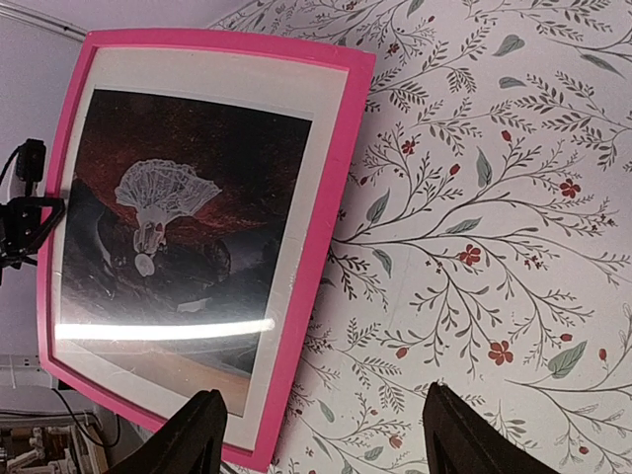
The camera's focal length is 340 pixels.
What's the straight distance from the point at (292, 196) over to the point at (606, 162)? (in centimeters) Around 24.9 centimeters, point to point.
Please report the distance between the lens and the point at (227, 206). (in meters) Roughly 0.287 meters.
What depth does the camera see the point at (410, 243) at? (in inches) The point at (410, 243) sits about 10.4 inches away.
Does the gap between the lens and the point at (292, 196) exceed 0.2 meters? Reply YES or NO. YES.
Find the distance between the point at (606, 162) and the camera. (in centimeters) Roughly 17.2 centimeters.
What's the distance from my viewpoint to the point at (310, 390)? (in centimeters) The camera is 30.2 centimeters from the point at (310, 390).
